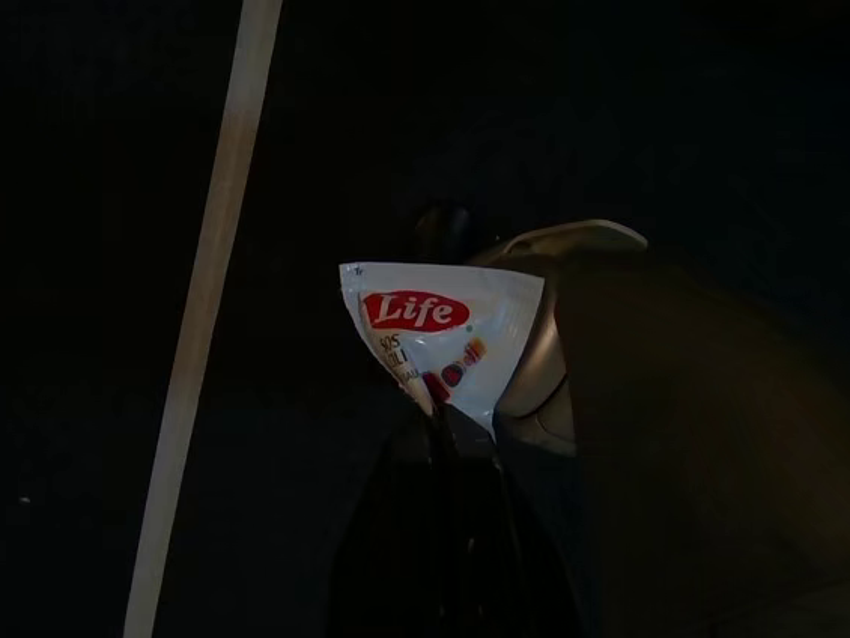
The white sachet located at (438, 339) is approximately 3.5 cm in width.
The range from the camera to the pale strip located at (197, 361) is 64.8 cm.
